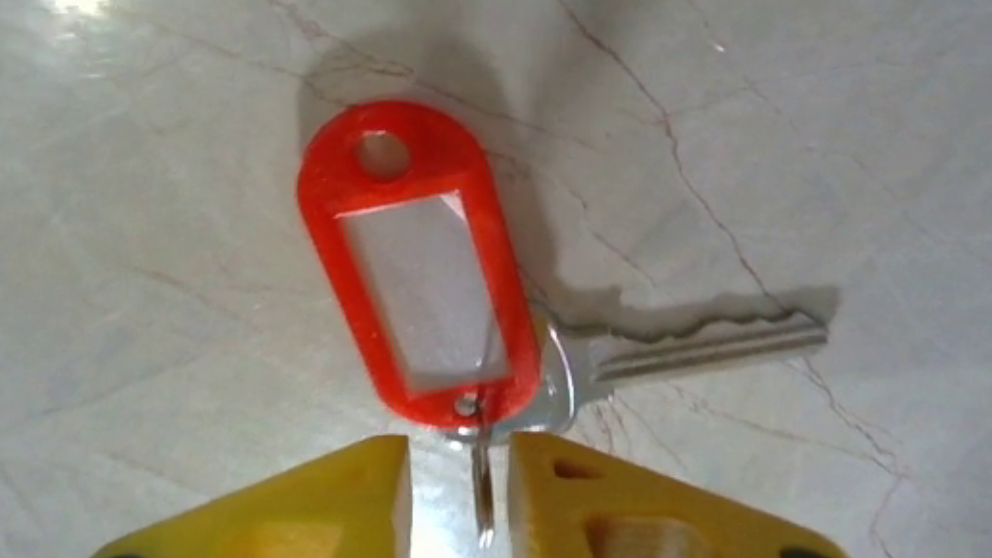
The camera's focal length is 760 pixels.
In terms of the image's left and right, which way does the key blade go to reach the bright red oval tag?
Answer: left
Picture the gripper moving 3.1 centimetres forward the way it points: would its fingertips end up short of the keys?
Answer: no
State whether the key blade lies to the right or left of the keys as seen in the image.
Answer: right
